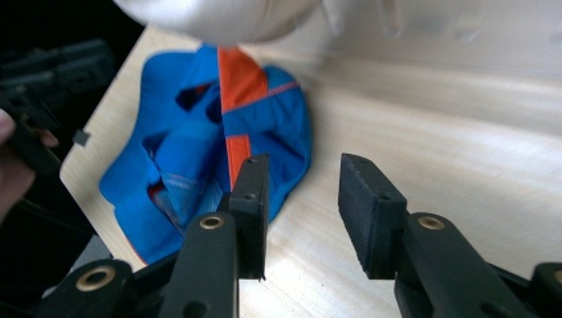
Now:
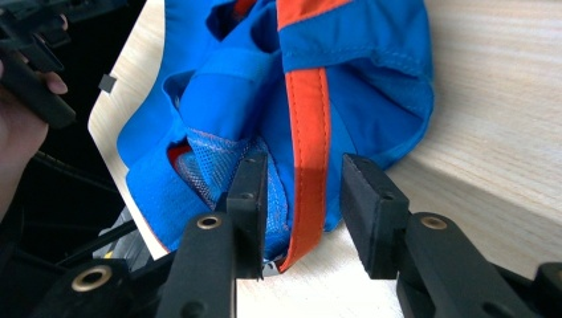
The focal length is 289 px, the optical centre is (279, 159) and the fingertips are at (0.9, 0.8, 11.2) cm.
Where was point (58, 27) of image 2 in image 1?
[63, 97]
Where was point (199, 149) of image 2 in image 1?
[171, 186]
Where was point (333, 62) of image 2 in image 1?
[253, 132]
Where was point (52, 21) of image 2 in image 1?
[58, 93]
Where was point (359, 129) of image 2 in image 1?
[275, 169]
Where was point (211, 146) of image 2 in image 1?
[180, 184]
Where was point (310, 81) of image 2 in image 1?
[240, 142]
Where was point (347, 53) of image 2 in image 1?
[260, 127]
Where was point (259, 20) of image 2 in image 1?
[211, 103]
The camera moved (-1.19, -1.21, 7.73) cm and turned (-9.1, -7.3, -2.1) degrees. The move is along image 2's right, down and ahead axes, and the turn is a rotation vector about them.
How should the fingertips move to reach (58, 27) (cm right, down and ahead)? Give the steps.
Same point in image 1: (63, 97)
Lens distortion: small
Corrected for the turn = (63, 97) rotated by (9.1, 7.3, 2.1) degrees = (110, 47)
Parallax in x = 110 − 58 = 52 px
Pixels from centre = 110 − 279 = -169 px
Depth = (focal length × move right − pixels from centre × move ahead) ÷ parallax = (289 × (-1.19) − (-169) × 7.73) ÷ 52 = (-343.91 − (-1306.37)) ÷ 52 = 962.46 ÷ 52 = 18.5 cm
Right of the camera ≈ -14.3 cm
Down from the camera ≈ -8.7 cm
Offset = (right, down, depth) − fingertips = (-14.3, -8.7, 18.5) − (0.9, 0.8, 11.2) = (-15.2, -9.5, 7.3) cm
Between the fingers? no
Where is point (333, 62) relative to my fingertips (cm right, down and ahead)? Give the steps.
Same point in image 1: (253, 132)
Lens distortion: small
Corrected for the turn = (253, 132) rotated by (9.1, 7.3, 2.1) degrees = (292, 84)
Parallax in x = 292 − 333 = -41 px
Pixels from centre = 292 − 279 = 13 px
Depth = (focal length × move right − pixels from centre × move ahead) ÷ parallax = (289 × (-1.19) − 13 × 7.73) ÷ (-41) = (-343.91 − 100.49) ÷ (-41) = -444.4 ÷ (-41) = 10.8 cm
Right of the camera = (x − centre x) × depth ÷ focal length = (333 − 279) × 10.8 ÷ 289 = 2.0 cm
Down from the camera = (y − centre y) × depth ÷ focal length = (62 − 159) × 10.8 ÷ 289 = -3.6 cm
Offset = (right, down, depth) − fingertips = (2.0, -3.6, 10.8) − (0.9, 0.8, 11.2) = (1.1, -4.4, -0.4) cm
Between the fingers? no
